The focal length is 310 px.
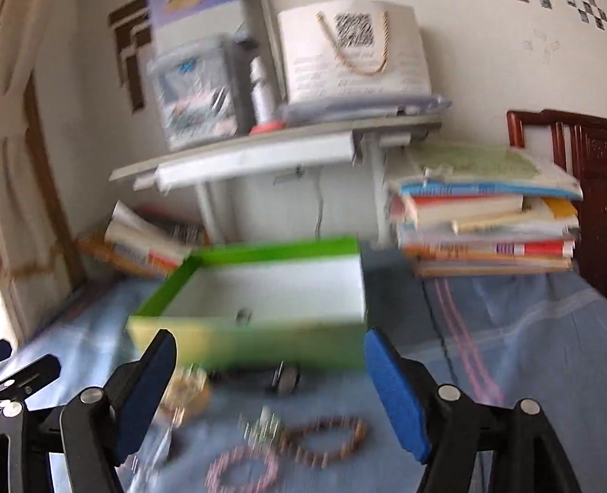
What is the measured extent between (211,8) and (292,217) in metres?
0.47

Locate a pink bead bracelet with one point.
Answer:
(242, 472)

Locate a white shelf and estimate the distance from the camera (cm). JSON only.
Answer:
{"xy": [267, 153], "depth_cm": 33.1}

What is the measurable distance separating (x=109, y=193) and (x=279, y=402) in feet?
2.22

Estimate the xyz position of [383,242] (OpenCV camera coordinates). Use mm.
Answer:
(156, -9, 590)

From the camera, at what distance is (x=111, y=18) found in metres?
0.49

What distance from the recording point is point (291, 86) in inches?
18.01

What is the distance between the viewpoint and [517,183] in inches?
13.00

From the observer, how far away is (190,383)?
275 millimetres

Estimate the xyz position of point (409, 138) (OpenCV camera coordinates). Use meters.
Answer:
(0.128, -0.128, 0.338)

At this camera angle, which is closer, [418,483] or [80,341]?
[418,483]

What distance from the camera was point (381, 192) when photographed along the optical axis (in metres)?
0.55

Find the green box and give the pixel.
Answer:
[257,323]

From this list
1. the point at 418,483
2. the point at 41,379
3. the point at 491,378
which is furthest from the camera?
the point at 491,378

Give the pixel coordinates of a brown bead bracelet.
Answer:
[327, 440]

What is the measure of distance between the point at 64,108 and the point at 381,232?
2.496 ft

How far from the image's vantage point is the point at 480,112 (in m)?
0.53

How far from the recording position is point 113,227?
0.51 m

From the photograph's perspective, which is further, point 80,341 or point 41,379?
point 80,341

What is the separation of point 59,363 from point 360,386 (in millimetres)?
267

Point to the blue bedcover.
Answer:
(551, 377)

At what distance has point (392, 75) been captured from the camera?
426 millimetres
